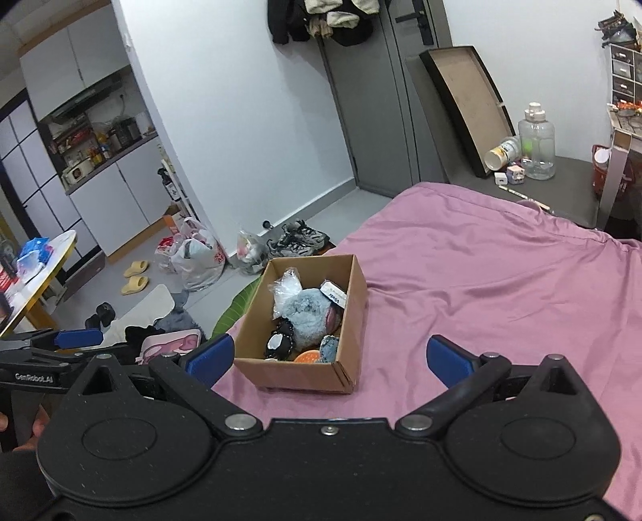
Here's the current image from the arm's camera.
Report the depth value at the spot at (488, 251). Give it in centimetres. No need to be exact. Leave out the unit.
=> 52
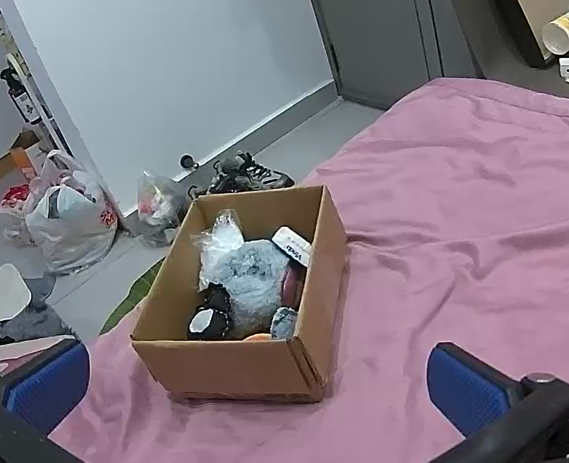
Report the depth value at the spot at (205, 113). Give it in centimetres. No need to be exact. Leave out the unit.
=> 168
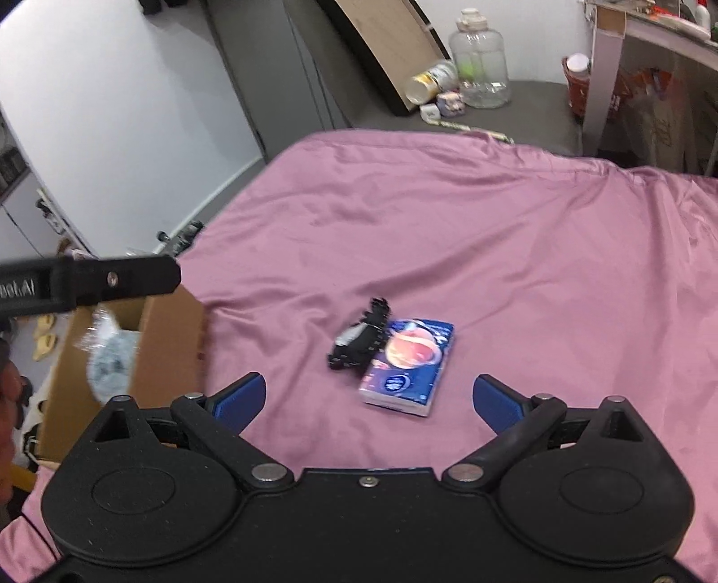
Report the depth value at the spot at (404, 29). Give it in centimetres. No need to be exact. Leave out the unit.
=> 67
